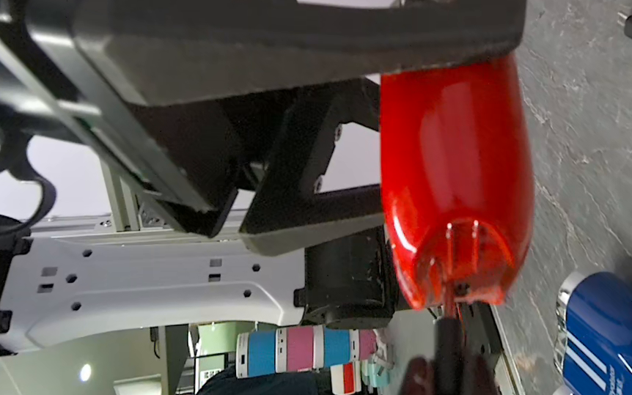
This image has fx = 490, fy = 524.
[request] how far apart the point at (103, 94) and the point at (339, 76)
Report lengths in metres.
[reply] About 0.04 metres, straight-line.
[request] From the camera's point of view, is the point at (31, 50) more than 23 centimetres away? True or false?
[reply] False.
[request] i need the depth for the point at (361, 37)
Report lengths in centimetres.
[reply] Somewhere near 9 centimetres.
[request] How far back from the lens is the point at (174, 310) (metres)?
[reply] Approximately 0.44 metres.
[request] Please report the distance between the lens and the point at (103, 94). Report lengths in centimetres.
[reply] About 10 centimetres from the camera.
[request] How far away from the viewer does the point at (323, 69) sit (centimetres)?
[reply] About 9 centimetres from the camera.
